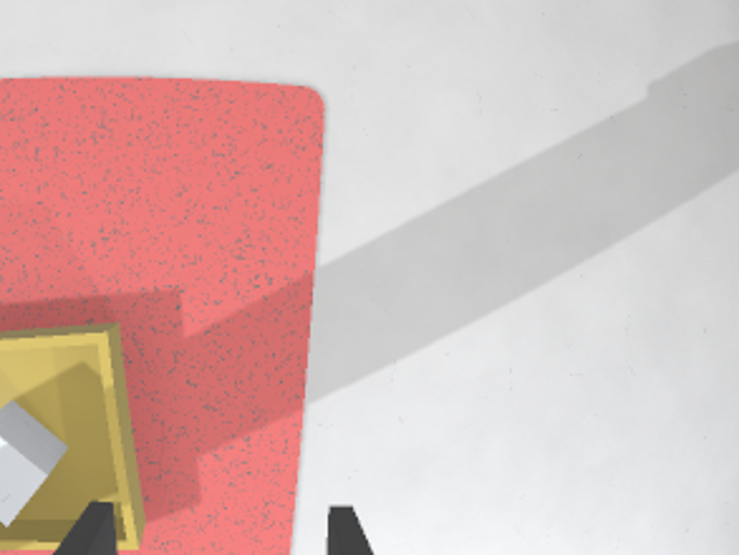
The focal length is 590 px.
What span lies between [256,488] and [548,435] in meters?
0.204

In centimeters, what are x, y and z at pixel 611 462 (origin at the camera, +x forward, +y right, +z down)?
(41.4, 18.8, 13.5)

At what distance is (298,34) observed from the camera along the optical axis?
1.106ft

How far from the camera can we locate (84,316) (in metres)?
0.320

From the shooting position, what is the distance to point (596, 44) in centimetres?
38.3

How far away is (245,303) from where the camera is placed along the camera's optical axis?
0.341m

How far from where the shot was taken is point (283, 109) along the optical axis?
337 mm

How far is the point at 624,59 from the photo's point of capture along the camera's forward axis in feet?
1.275

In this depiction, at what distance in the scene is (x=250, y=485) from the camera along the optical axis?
351mm

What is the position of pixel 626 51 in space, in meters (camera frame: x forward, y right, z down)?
(0.389, 0.193, -0.163)

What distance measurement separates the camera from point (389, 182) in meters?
0.357

